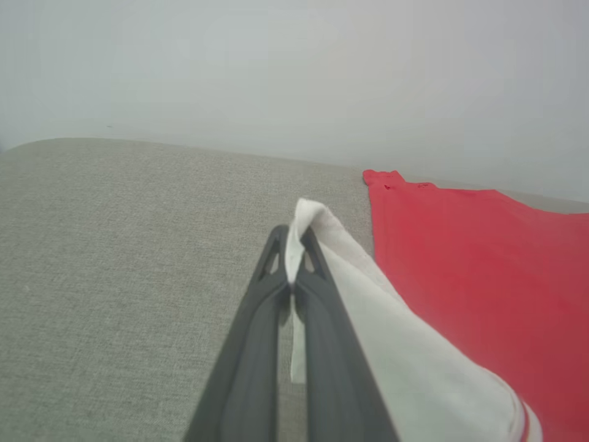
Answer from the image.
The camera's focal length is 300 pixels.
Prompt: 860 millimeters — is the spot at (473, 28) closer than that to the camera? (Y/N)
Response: Y

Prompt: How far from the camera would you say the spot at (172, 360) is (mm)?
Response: 186

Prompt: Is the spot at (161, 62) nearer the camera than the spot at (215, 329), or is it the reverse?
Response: spot at (215, 329)

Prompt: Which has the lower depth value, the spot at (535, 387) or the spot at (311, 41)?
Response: spot at (535, 387)

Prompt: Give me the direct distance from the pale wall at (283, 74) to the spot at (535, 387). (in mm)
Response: 515

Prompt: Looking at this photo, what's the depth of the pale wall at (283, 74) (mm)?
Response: 508

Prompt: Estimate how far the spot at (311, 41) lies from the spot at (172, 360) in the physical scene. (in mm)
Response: 486

